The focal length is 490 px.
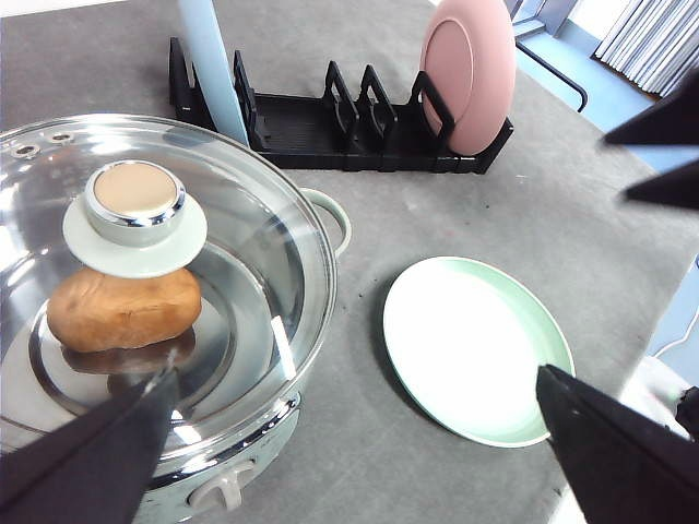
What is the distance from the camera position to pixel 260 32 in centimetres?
75.0

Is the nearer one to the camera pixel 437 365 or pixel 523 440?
pixel 523 440

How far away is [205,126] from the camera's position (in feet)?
1.63

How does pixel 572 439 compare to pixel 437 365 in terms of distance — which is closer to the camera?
pixel 572 439

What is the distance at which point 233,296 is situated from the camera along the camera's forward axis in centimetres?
41.6

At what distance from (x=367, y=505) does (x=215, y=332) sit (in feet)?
0.59

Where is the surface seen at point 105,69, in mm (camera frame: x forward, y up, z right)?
(593, 229, -307)

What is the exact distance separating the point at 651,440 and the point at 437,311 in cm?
43.6

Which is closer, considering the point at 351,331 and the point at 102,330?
the point at 102,330

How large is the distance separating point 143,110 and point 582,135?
0.69 meters

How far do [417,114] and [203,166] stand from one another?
397 millimetres

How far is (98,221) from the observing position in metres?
0.24

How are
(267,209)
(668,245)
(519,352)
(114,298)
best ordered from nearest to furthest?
(114,298) < (267,209) < (519,352) < (668,245)

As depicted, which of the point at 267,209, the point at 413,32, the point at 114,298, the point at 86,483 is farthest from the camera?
the point at 413,32

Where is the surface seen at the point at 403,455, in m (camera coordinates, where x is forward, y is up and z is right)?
(0.414, -0.162, 0.033)

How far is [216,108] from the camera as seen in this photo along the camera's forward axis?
0.45 metres

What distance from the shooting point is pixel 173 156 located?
0.36 metres

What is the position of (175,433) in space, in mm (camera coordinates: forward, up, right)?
(107, -37, -40)

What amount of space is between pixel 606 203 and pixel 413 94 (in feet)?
1.09

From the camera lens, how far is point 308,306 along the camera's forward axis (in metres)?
0.32

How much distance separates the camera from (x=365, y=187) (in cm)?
60.7

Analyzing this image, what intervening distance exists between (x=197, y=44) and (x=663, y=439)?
1.405 feet

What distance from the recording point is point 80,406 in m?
0.34
